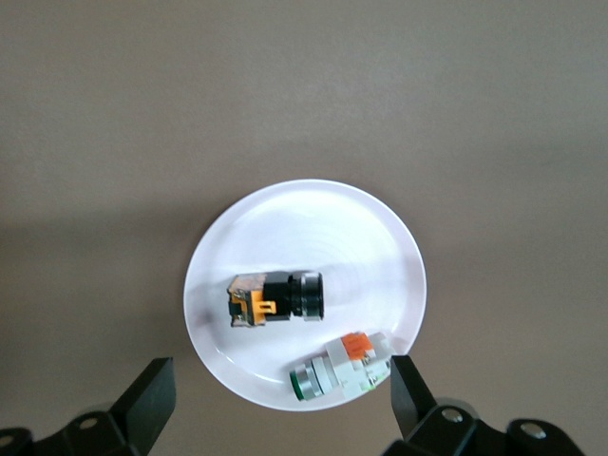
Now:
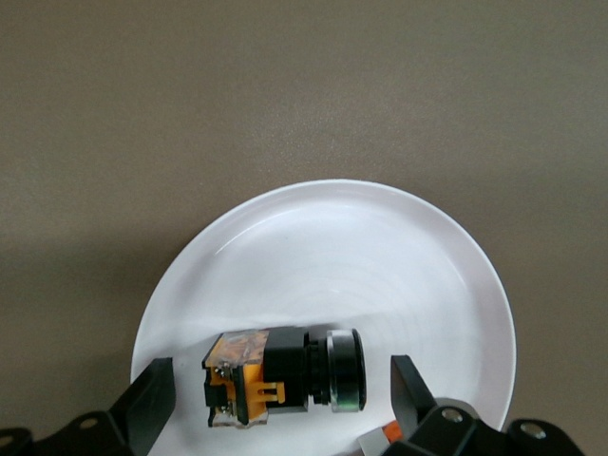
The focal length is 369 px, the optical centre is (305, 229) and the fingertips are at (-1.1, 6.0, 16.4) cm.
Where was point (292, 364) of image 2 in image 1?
[280, 291]
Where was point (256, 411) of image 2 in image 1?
[259, 318]
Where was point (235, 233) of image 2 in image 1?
[245, 211]
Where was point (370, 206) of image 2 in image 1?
[335, 195]
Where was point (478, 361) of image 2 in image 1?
[404, 296]
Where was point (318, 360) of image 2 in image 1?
[296, 290]
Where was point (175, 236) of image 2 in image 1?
[207, 212]
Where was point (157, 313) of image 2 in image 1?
[197, 262]
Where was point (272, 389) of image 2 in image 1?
[268, 305]
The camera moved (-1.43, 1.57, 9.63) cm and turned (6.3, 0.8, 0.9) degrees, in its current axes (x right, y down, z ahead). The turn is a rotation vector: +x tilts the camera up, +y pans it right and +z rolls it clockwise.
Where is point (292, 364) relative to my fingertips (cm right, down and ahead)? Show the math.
In image 1: (280, 291)
Lens distortion: small
Without the rotation = (280, 291) rotated by (-6.3, -0.8, -0.9) degrees = (275, 334)
Parallax in y = 334 − 364 = -30 px
Pixels from centre = 334 − 229 = 105 px
Depth = (focal length × move down − pixels from centre × move ahead) ÷ parallax = (369 × 1.57 − 105 × 9.63) ÷ (-30) = (579.33 − 1011.15) ÷ (-30) = -431.82 ÷ (-30) = 14.4 cm
Right of the camera = (x − centre x) × depth ÷ focal length = (292 − 305) × 14.4 ÷ 369 = -0.5 cm
Down from the camera = (y − centre y) × depth ÷ focal length = (364 − 229) × 14.4 ÷ 369 = 5.3 cm
Offset = (right, down, depth) − fingertips = (-0.5, 5.3, 14.4) − (-1.1, 6.0, 16.4) = (0.6, -0.7, -2.0) cm
Between the fingers? yes
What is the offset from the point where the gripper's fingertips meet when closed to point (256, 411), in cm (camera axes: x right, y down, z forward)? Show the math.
In image 1: (259, 318)
Lens distortion: small
Without the rotation = (259, 318) rotated by (-6.3, -0.8, -0.9) degrees = (254, 363)
Parallax in y = 363 − 411 = -48 px
Pixels from centre = 363 − 229 = 134 px
Depth = (focal length × move down − pixels from centre × move ahead) ÷ parallax = (369 × 1.57 − 134 × 9.63) ÷ (-48) = (579.33 − 1290.42) ÷ (-48) = -711.09 ÷ (-48) = 14.8 cm
Right of the camera = (x − centre x) × depth ÷ focal length = (256 − 305) × 14.8 ÷ 369 = -2.0 cm
Down from the camera = (y − centre y) × depth ÷ focal length = (411 − 229) × 14.8 ÷ 369 = 7.3 cm
Offset = (right, down, depth) − fingertips = (-2.0, 7.3, 14.8) − (-1.1, 6.0, 16.4) = (-0.9, 1.3, -1.6) cm
Between the fingers? maybe
